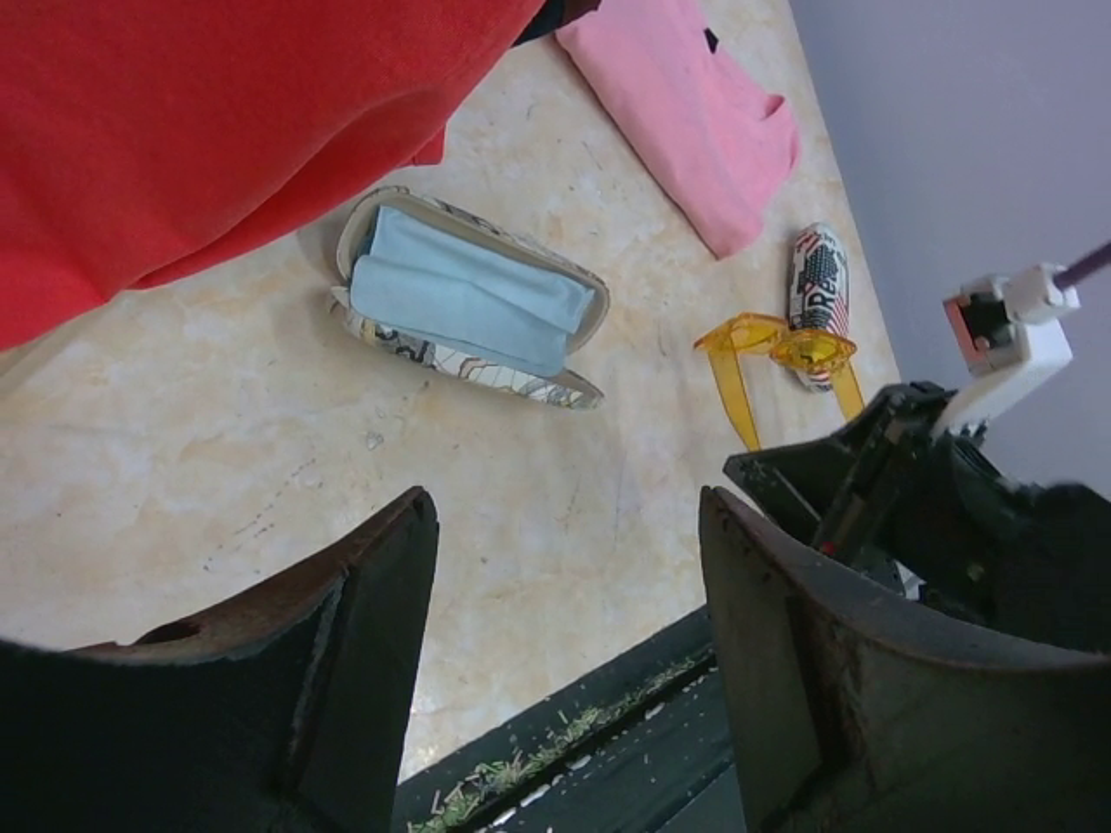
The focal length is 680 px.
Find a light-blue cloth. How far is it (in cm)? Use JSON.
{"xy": [429, 285], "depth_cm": 36.4}
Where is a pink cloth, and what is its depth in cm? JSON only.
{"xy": [716, 139], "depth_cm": 55.5}
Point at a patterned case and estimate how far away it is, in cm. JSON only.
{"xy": [565, 389], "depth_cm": 36.3}
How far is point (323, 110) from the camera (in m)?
0.171
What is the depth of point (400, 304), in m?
0.356
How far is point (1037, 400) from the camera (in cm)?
69.7
